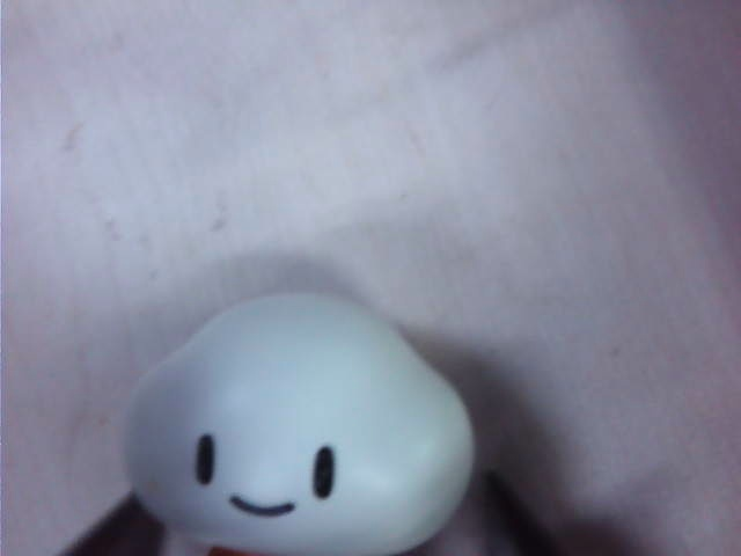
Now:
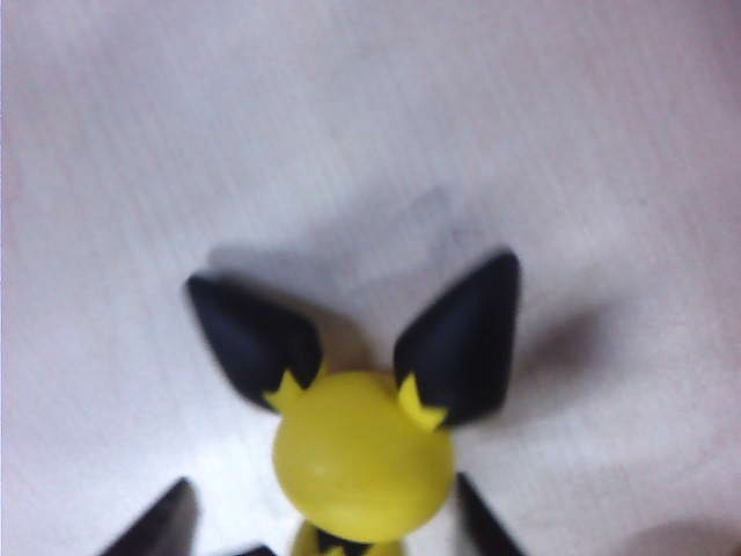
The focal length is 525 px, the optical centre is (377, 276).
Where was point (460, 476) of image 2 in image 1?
on the gripper
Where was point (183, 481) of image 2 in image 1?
on the gripper
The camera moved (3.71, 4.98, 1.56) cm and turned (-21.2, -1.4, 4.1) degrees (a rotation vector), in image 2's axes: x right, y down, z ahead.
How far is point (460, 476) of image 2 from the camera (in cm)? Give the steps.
Same point in image 1: it moves with the camera, so can't triangulate
Estimated depth: about 9.4 cm
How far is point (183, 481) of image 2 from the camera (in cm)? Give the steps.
Same point in image 1: it moves with the camera, so can't triangulate
Estimated depth: about 9.0 cm
